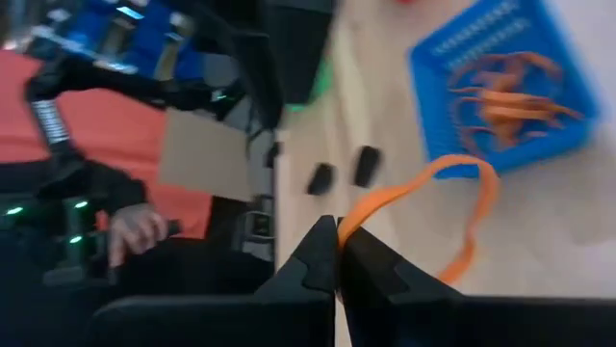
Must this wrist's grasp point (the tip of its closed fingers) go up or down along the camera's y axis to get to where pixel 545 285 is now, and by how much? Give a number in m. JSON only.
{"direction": "down", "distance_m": 0.062}

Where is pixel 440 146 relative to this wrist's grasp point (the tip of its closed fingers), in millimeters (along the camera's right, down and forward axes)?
(109, -46, 174)

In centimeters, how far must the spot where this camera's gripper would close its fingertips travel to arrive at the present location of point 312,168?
39.6

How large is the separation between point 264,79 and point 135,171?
2.223 m

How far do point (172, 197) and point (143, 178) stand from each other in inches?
8.63

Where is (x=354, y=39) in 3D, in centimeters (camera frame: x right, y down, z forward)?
(7.6, -22.8, 51.5)

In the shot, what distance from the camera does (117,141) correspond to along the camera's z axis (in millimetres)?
2111

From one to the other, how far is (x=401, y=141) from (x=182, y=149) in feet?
7.610

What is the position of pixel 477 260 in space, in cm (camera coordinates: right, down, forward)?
(14.8, 7.3, 27.1)

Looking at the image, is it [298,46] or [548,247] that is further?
[548,247]

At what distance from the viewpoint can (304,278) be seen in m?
0.064

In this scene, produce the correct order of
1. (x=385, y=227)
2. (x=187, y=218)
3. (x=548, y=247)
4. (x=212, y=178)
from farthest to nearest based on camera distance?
(x=212, y=178), (x=187, y=218), (x=385, y=227), (x=548, y=247)

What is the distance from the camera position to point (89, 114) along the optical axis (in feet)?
6.830

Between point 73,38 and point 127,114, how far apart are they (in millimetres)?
1636

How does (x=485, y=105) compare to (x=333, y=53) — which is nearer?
(x=485, y=105)

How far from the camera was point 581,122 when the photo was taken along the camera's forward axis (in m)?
0.193

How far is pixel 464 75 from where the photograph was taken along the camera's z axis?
0.327 meters

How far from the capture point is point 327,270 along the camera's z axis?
2.65 inches

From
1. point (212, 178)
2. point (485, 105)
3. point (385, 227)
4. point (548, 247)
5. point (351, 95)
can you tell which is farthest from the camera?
point (212, 178)

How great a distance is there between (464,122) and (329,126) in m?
0.227

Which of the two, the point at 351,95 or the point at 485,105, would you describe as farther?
the point at 351,95

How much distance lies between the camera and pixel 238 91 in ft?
2.861

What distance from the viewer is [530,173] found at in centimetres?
25.8

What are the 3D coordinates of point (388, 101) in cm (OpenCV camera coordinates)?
(10.6, -9.9, 41.3)

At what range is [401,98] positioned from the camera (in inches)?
15.54

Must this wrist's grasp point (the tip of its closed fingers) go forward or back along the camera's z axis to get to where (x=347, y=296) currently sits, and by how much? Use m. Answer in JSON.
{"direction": "back", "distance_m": 0.024}

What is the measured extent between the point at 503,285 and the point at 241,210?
7.831 feet
